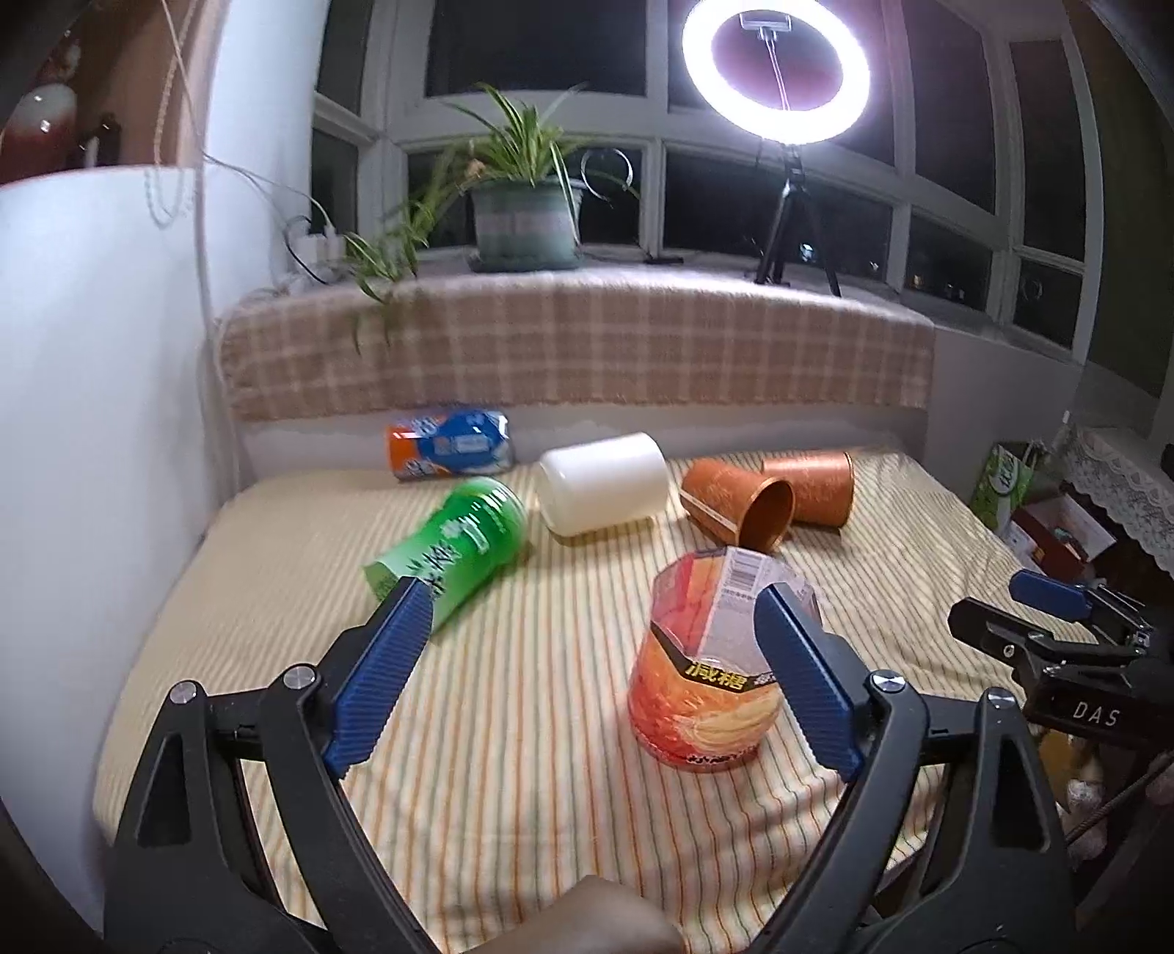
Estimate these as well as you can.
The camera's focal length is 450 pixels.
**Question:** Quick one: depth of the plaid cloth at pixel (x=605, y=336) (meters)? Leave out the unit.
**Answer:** 0.455

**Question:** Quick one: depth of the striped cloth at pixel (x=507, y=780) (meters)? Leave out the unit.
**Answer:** 0.191

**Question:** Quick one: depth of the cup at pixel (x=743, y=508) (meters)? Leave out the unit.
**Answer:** 0.326

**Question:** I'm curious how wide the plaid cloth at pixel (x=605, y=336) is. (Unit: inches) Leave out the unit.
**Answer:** 5.6

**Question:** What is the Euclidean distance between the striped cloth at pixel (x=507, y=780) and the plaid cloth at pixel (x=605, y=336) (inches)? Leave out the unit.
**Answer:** 15.8

